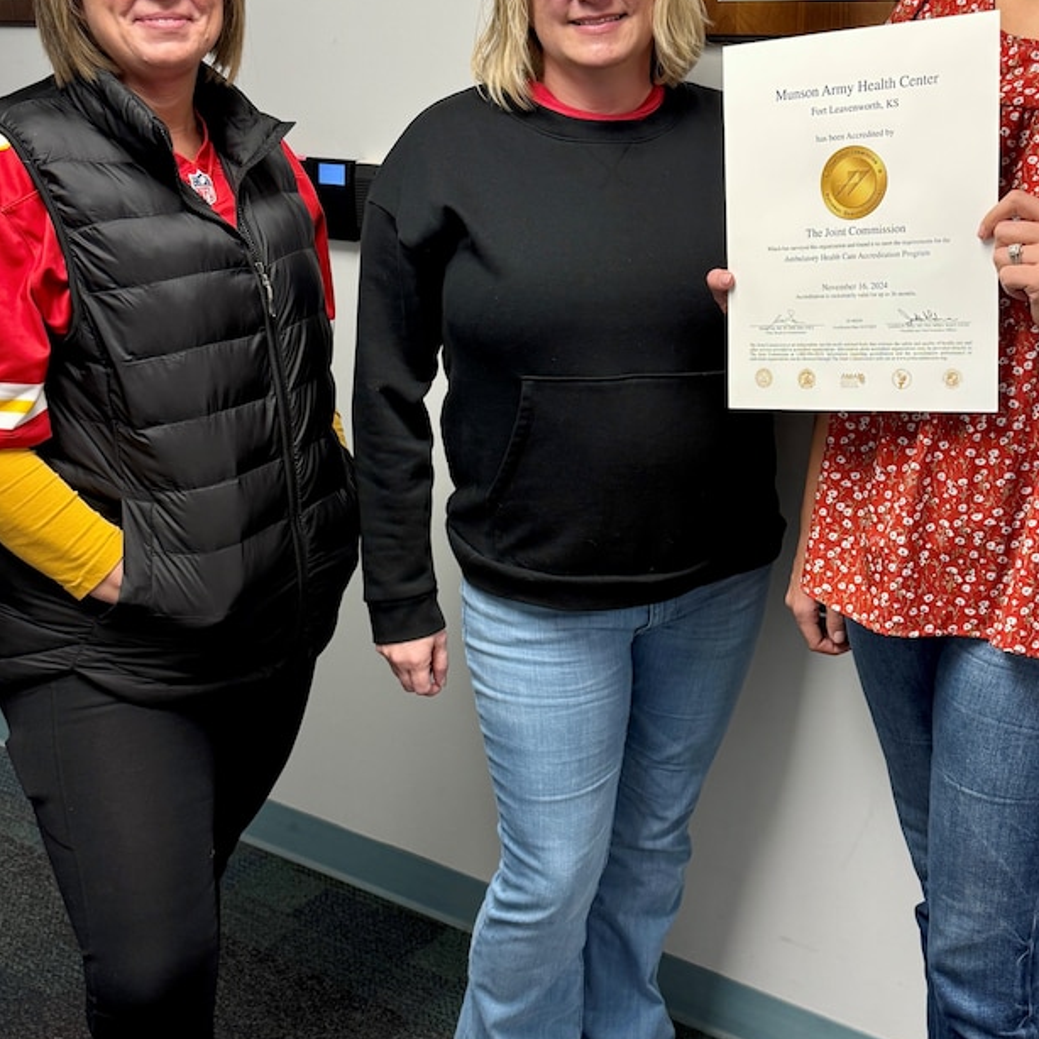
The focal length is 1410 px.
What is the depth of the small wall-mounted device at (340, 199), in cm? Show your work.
Edges: (340, 158), (340, 243)
True size ≈ 13.1 cm
Size in the image = 243 - 158 = 85 px
Depth = focal length * true size / size in the image = 1410 * 13.1 / 85 = 217.3 cm
